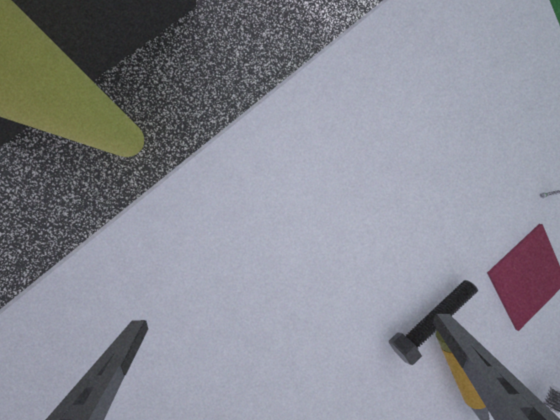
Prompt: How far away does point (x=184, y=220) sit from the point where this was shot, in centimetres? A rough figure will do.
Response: 17 cm

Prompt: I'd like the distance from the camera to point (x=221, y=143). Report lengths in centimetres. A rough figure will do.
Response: 17 cm

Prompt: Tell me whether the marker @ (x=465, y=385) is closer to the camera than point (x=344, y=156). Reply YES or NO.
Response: NO

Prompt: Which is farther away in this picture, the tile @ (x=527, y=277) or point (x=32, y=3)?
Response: Point (x=32, y=3)

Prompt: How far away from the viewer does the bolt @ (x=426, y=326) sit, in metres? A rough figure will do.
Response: 0.21 m

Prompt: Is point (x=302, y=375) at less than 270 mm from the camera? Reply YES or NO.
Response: YES

